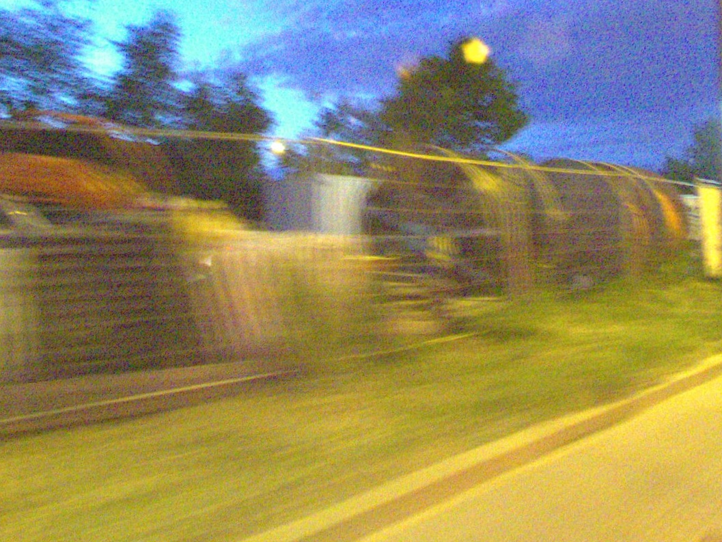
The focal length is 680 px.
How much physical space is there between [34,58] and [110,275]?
46.3 feet

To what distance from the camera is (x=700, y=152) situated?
49814 mm

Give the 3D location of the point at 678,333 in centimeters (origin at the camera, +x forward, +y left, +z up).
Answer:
(814, -339, -62)

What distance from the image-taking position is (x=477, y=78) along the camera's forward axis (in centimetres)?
2846

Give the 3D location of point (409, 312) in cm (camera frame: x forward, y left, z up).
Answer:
(673, -44, -37)

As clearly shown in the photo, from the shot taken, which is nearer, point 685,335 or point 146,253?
point 146,253

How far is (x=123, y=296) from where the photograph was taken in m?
4.86

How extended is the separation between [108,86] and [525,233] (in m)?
14.4

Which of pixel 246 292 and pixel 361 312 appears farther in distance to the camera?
pixel 361 312

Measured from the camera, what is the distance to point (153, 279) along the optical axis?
500 centimetres

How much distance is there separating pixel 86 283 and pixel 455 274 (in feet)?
14.8

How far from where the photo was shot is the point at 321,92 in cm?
1951

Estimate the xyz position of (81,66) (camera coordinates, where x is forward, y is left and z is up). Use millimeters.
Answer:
(17012, 7474, 5264)

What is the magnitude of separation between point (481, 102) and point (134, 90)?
53.0 ft

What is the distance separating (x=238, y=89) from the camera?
20.8 metres

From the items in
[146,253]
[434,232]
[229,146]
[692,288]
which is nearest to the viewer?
[146,253]

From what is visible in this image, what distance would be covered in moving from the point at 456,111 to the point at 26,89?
1632cm

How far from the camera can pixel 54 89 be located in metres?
16.9

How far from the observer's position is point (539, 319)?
25.9ft

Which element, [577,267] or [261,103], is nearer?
[577,267]

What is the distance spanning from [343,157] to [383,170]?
47.8 ft

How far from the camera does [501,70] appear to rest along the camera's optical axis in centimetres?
2710

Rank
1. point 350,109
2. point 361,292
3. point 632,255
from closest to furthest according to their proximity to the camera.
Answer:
point 361,292 < point 632,255 < point 350,109
